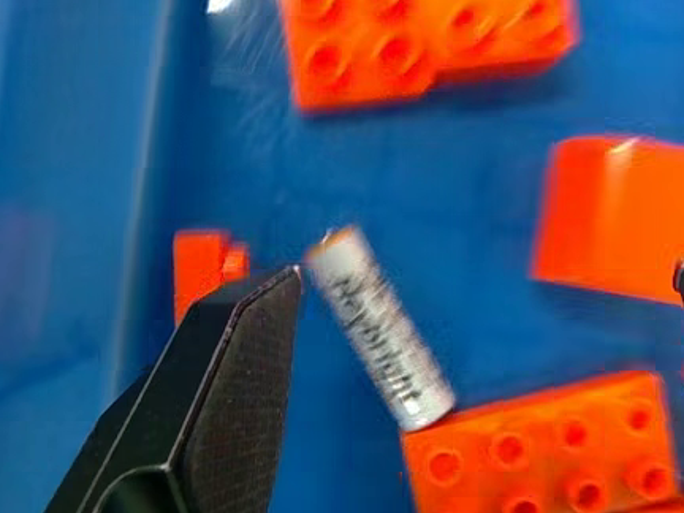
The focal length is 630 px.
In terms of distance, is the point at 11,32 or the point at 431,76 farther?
the point at 431,76

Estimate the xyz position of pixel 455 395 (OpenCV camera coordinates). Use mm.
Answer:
(25, 30, 134)

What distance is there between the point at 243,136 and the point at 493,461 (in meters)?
0.085

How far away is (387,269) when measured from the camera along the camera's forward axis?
13.6cm

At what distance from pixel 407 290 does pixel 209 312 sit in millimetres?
66

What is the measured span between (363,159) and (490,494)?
7.5cm

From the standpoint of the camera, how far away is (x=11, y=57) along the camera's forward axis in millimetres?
89

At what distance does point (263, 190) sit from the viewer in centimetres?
13.5

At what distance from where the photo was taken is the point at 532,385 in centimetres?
13.4

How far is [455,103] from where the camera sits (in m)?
0.136

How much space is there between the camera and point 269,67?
13.6 cm

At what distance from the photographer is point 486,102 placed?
136 mm

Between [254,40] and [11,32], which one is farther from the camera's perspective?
[254,40]

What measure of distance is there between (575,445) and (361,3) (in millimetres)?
101

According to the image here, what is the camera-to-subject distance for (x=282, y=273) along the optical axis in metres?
0.095

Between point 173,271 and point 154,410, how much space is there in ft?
0.230

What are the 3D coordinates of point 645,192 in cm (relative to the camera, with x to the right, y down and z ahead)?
(5.8, -1.2, 11.4)

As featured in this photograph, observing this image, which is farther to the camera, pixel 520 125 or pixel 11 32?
pixel 520 125

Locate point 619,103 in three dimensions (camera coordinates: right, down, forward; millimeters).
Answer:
(63, -35, 136)

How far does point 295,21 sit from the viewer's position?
0.127 m

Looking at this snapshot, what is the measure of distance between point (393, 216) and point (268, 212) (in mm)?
27
